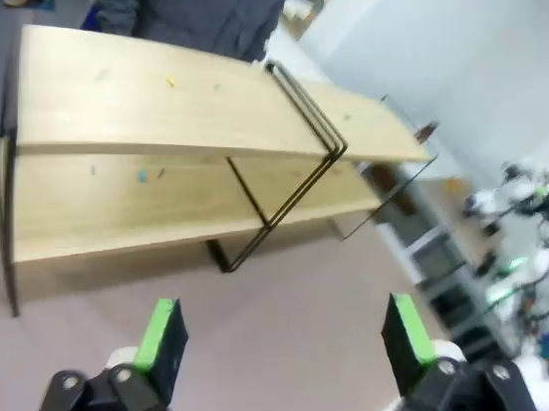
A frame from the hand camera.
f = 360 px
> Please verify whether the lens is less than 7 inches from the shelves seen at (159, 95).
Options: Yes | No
No
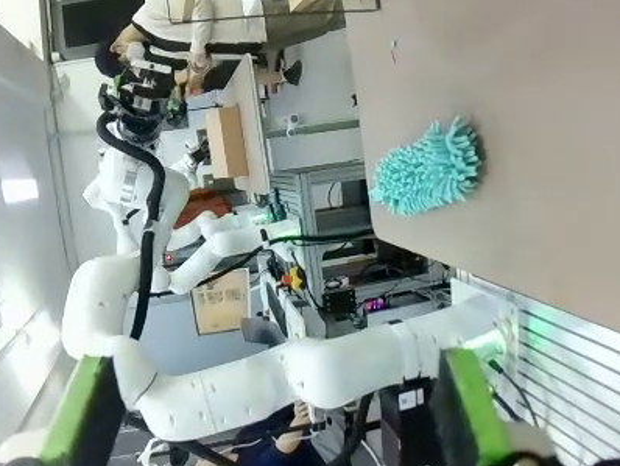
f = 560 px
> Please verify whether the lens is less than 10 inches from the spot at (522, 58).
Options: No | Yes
No
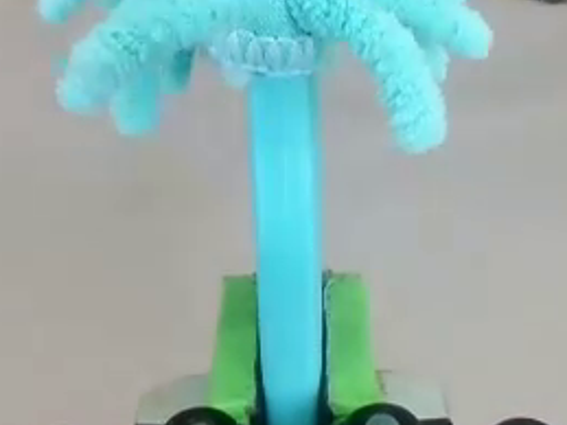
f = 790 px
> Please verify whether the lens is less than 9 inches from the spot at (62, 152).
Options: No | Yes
No
